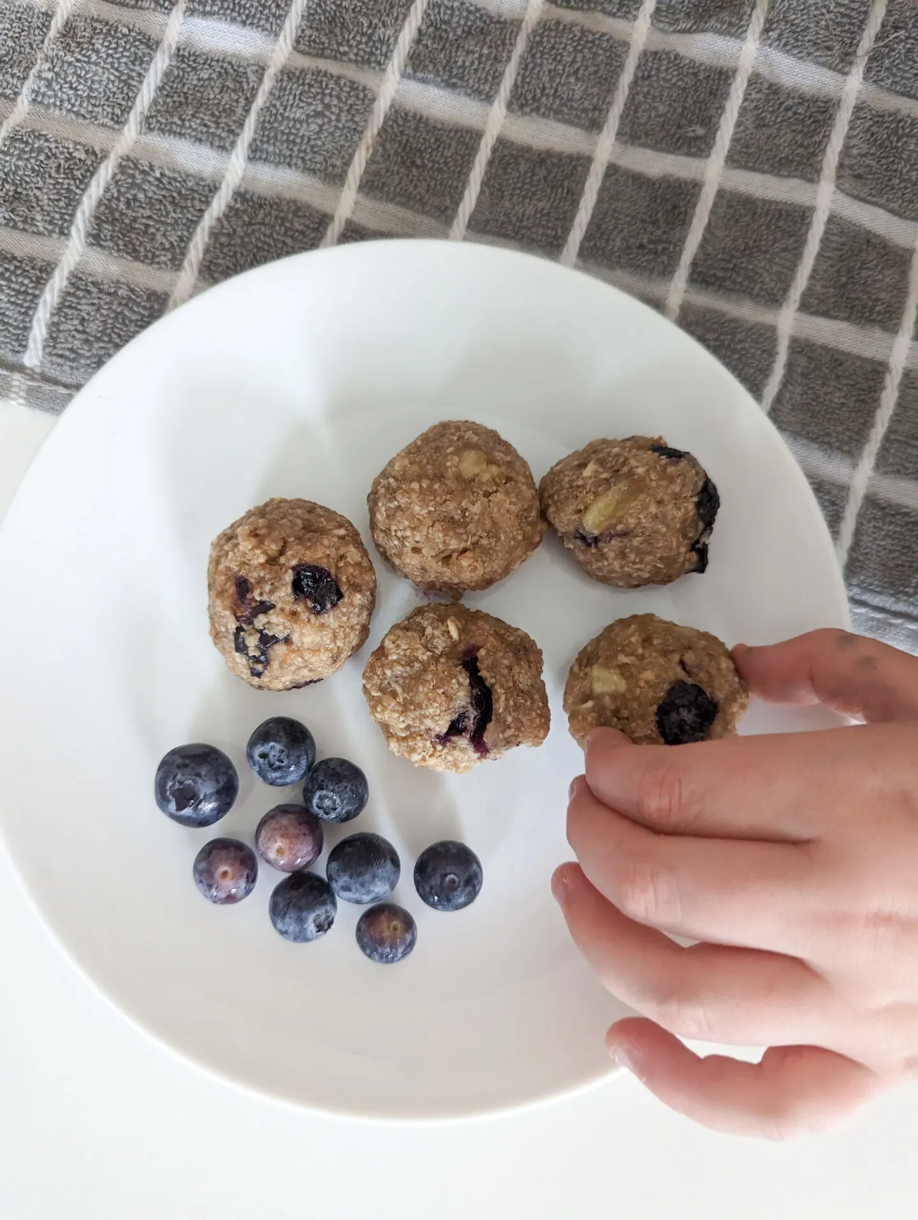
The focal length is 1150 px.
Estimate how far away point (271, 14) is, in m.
0.279
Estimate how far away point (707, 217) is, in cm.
28.0
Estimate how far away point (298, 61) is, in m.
0.279
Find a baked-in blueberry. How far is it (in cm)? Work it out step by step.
Position in the image: (705, 521)
Endpoints: (699, 573), (709, 479)
Span in the image = √((709 - 699)² + (573 - 479)²) = 95 px
Real span ≈ 1.9 cm
Depth = focal length × real span / span in the image = 1150 × 1.9 / 95 = 23.0 cm
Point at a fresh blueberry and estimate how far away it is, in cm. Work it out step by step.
Position in the image: (195, 785)
Endpoints: (155, 794), (236, 775)
Span in the image = √((236 - 155)² + (794 - 775)²) = 83 px
Real span ≈ 1.7 cm
Depth = focal length × real span / span in the image = 1150 × 1.7 / 83 = 23.6 cm
